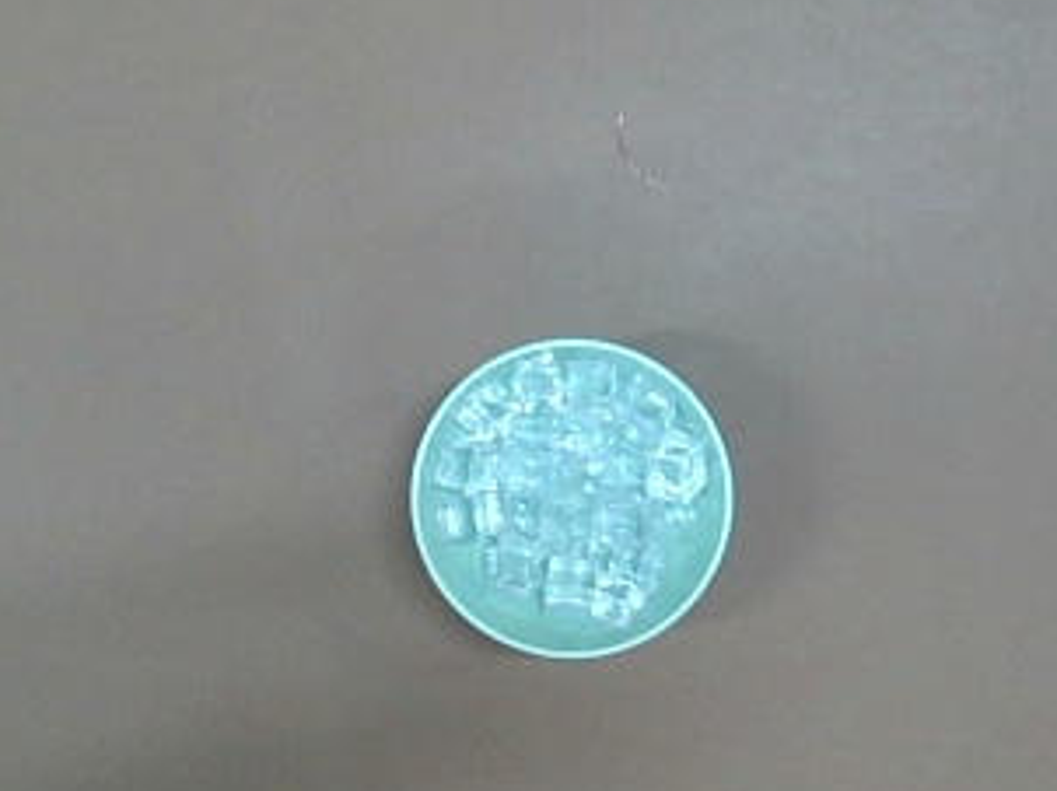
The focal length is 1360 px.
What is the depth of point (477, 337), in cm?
61.4
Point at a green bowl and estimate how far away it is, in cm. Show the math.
Pixel: (544, 631)
Endpoints: (411, 500), (733, 500)
Size in pixels = 733 − 411 = 322 px
Physical size ≈ 13.6 cm
Depth = focal length × physical size / size in pixels = 1360 × 13.6 / 322 = 57.4 cm
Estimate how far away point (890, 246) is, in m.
0.612
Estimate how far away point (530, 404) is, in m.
0.583
